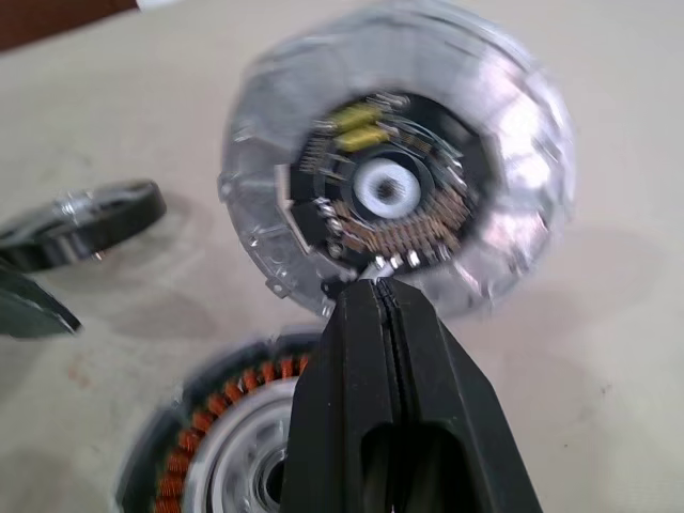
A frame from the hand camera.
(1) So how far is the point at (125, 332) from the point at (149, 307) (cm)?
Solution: Roughly 1.5 cm.
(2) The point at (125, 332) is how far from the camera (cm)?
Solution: That's 18.8 cm.
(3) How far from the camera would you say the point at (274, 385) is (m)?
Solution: Roughly 0.137 m.
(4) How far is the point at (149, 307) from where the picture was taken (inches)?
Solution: Roughly 7.7 in from the viewpoint.
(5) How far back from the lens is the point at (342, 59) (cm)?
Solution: Maybe 10.6 cm.
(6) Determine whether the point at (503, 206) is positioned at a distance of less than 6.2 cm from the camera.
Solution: no
